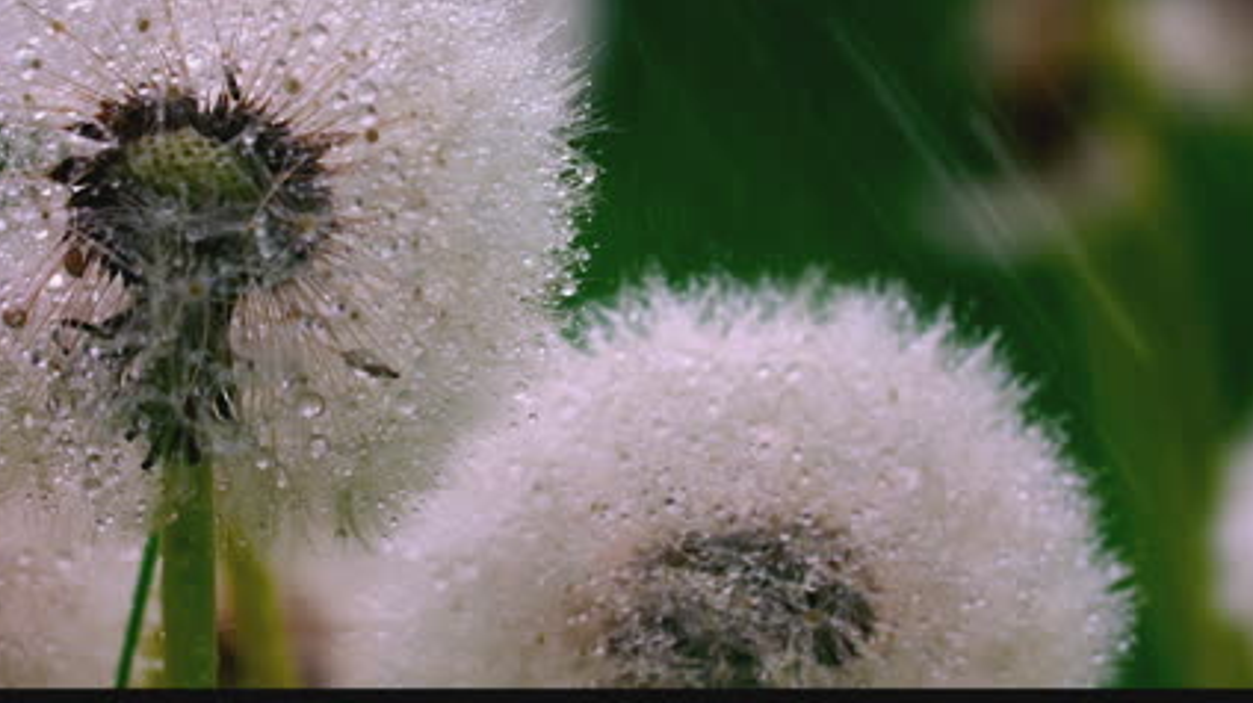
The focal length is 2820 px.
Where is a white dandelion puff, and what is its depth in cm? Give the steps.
Position in the image: (752, 515)
Endpoints: (344, 574), (1083, 497)
Size in the image = √((1083 - 344)² + (574 - 497)²) = 743 px
Actual size ≈ 4.4 cm
Depth = focal length · actual size / size in the image = 2820 · 4.4 / 743 = 16.7 cm
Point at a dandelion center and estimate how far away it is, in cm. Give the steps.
Position in the image: (737, 609)
Endpoints: (610, 627), (864, 589)
Size in the image = √((864 - 610)² + (627 - 589)²) = 257 px
Actual size ≈ 1.5 cm
Depth = focal length · actual size / size in the image = 2820 · 1.5 / 257 = 16.5 cm
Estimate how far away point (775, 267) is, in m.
0.177
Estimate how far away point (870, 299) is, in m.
0.179
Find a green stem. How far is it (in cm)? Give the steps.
Position in the image: (190, 577)
Endpoints: (187, 465), (190, 686)
Size in the image = √((190 - 187)² + (686 - 465)²) = 221 px
Actual size ≈ 1.2 cm
Depth = focal length · actual size / size in the image = 2820 · 1.2 / 221 = 15.3 cm
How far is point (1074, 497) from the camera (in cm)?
17.7
